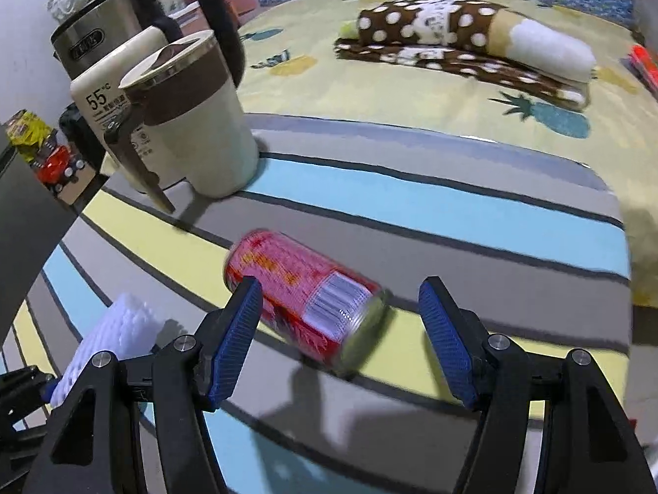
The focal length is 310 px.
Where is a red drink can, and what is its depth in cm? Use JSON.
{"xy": [304, 301], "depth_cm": 13.7}
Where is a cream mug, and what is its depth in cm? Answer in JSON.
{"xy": [187, 116], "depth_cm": 20.2}
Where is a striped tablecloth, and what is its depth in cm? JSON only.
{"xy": [444, 225], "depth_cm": 20.4}
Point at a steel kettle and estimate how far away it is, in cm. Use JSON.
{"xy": [114, 27], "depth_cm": 19.4}
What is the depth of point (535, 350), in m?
0.13
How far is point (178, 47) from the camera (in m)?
0.20
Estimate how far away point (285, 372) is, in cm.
15.8
